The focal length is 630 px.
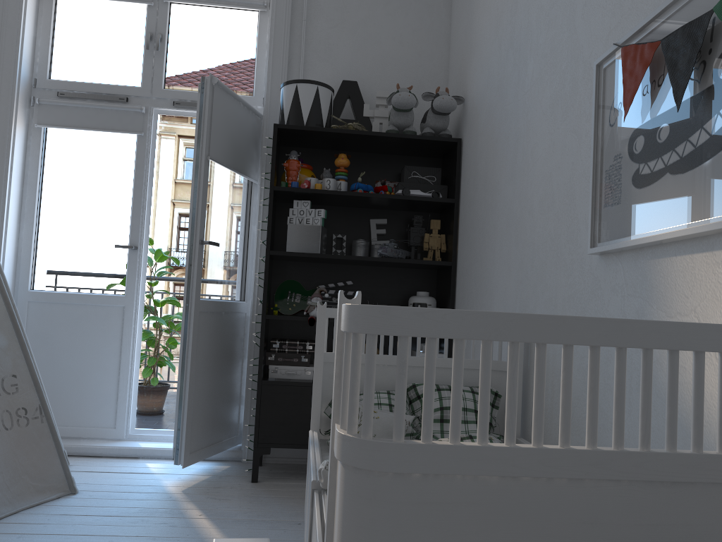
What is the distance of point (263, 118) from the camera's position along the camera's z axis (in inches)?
132

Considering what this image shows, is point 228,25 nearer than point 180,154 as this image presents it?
Yes

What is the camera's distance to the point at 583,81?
171 cm

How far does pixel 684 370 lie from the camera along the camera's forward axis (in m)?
1.19

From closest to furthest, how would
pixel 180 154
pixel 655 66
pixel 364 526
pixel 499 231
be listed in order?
1. pixel 364 526
2. pixel 655 66
3. pixel 499 231
4. pixel 180 154

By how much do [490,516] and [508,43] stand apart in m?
2.13

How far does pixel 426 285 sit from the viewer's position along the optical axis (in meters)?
3.33

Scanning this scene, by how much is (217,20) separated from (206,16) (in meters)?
0.06

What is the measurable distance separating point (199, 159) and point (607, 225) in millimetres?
1987

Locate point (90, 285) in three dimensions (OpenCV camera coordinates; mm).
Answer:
(-1456, 50, 3366)

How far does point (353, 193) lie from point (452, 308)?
28.5 inches

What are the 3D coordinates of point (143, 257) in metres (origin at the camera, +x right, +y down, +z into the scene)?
(-1.19, -0.10, 3.43)

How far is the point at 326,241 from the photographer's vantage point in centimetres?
310

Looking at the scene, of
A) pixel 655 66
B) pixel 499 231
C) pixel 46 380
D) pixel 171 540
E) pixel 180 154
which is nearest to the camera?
pixel 655 66

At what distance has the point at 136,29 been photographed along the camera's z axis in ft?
11.4

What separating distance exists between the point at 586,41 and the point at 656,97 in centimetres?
49

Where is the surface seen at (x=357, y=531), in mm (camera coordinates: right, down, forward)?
(-3, 275, 674)

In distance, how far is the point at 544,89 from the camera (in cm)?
200

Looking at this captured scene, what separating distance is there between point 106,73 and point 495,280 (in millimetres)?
2451

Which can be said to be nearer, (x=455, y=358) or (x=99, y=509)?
(x=455, y=358)

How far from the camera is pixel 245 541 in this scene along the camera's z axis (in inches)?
58.8

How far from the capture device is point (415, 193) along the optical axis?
120 inches
